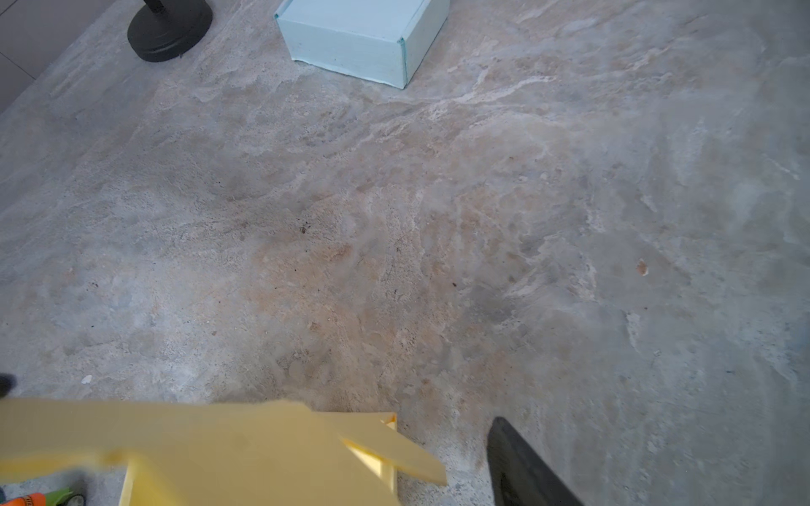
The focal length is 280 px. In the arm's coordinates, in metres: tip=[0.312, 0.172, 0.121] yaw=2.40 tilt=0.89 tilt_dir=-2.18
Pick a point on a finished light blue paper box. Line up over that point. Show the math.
Finished light blue paper box: pixel (367, 39)
Where the gripper would land: (412, 419)
Error right in the picture ~ -0.026 m
Error up in the picture ~ 0.303 m
Picture right, in the arm's axes = (cos(yaw), sin(yaw)) = (cos(2.40), sin(2.40)) = (-0.737, 0.675)
Picture up, in the arm's axes = (-sin(yaw), cos(yaw)) = (-0.675, -0.737)
Move = error right * picture right + error up * picture up = -0.026 * (-0.737, 0.675) + 0.303 * (-0.675, -0.737) = (-0.185, -0.241) m
Goal = tip + move = (0.312, 0.172) + (-0.185, -0.241) = (0.127, -0.069) m
Length of the move = sqrt((-0.185)**2 + (-0.241)**2) = 0.304 m
Lined up to begin with (within 0.02 m)? 0.304 >= 0.02, so no
